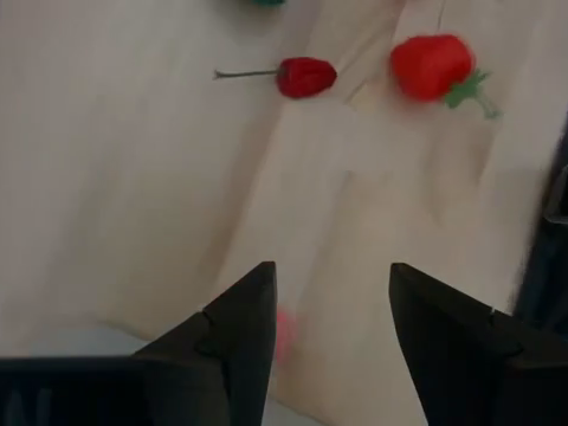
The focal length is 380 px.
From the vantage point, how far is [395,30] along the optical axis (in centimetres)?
22.8

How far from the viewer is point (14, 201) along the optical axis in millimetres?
172

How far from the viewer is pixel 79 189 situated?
7.06 inches

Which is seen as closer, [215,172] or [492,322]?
[492,322]

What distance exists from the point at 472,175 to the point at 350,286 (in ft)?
0.365

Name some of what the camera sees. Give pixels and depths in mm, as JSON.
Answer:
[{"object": "cherry", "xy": [305, 77], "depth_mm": 199}]

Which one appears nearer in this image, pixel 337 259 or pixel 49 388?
pixel 49 388

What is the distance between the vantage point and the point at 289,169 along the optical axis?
20.9cm

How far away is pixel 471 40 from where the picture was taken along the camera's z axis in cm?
24.5

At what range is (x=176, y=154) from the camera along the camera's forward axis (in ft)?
0.629

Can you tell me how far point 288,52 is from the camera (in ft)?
0.684

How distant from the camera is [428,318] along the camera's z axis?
0.080 meters

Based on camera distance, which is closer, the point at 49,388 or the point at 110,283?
the point at 49,388

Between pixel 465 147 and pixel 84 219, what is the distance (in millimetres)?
224

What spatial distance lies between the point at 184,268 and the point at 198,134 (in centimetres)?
6.7

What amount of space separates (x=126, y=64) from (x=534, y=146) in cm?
26.4

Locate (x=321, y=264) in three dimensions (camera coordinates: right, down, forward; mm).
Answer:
(21, 29, 215)

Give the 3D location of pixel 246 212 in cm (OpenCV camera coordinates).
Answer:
(-1.9, 0.0, 20.2)
